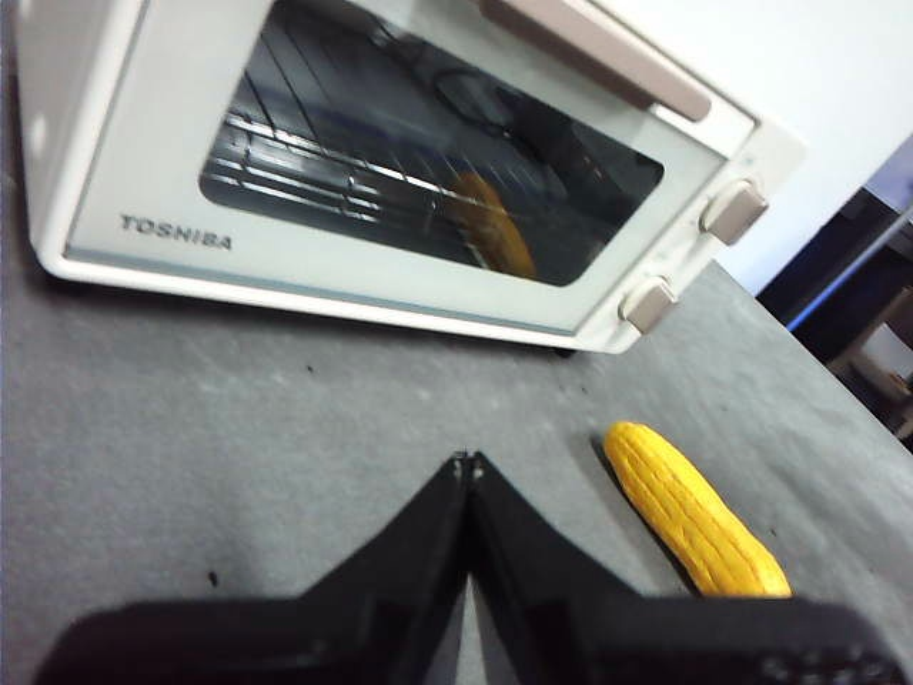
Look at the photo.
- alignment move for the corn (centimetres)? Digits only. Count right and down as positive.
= 12.2, 13.7
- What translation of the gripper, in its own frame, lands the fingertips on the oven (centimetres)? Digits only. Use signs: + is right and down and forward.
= -10.4, -5.8, 12.1
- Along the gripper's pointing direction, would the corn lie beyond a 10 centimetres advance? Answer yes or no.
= Yes.
